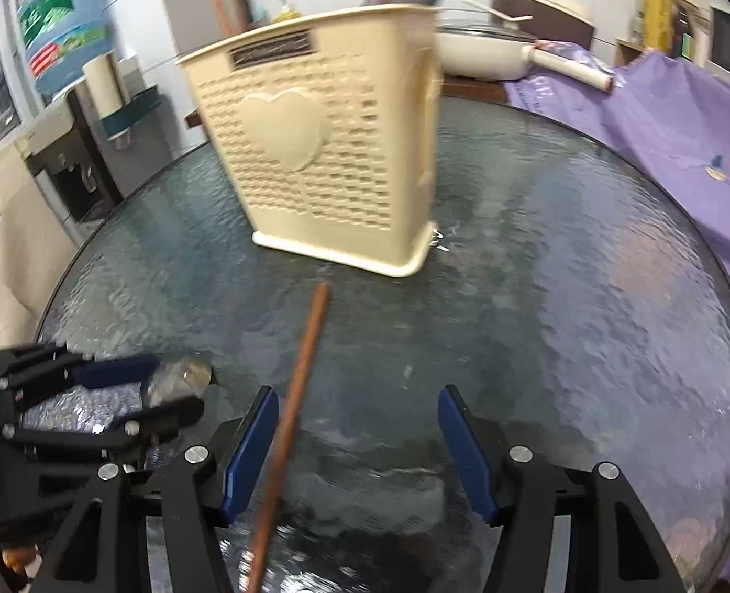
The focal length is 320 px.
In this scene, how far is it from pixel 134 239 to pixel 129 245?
1.0 cm

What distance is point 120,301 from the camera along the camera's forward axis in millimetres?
229

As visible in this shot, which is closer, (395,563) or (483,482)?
(483,482)

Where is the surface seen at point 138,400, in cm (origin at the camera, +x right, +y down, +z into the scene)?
(-14.8, 6.7, 16.4)

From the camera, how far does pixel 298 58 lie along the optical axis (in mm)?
113

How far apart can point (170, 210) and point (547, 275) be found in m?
0.382

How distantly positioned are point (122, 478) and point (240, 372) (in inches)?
4.71

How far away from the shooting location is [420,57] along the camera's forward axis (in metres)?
0.115

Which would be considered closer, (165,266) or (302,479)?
(302,479)

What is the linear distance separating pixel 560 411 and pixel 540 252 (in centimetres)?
12.0

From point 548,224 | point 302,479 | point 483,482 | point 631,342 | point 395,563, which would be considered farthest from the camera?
point 548,224

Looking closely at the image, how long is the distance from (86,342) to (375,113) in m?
0.289

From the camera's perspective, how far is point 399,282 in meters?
0.205

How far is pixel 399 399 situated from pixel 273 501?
0.081 metres

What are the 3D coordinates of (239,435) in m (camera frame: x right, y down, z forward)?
(-0.036, 0.040, 0.081)

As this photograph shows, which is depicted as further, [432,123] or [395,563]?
[432,123]

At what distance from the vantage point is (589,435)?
125 millimetres

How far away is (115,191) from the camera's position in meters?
0.658

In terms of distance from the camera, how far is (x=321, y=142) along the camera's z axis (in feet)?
0.487

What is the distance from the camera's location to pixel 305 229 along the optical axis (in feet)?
0.695

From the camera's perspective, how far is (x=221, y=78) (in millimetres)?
133

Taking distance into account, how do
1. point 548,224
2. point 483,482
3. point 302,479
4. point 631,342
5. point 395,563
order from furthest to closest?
point 548,224, point 631,342, point 302,479, point 395,563, point 483,482

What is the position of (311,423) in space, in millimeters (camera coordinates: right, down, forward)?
(-26, 63, 150)
